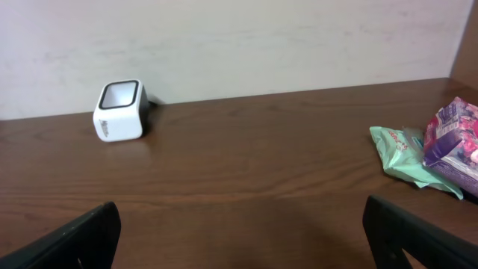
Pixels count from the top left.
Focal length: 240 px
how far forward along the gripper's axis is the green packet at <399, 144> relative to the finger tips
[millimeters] 234 mm
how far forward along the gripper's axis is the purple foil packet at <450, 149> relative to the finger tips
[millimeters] 172 mm
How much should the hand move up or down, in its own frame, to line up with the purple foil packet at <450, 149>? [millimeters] 59 mm down
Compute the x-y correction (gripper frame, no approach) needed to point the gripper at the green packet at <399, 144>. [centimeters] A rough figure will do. 23 cm right, then 8 cm down
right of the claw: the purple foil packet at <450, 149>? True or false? true
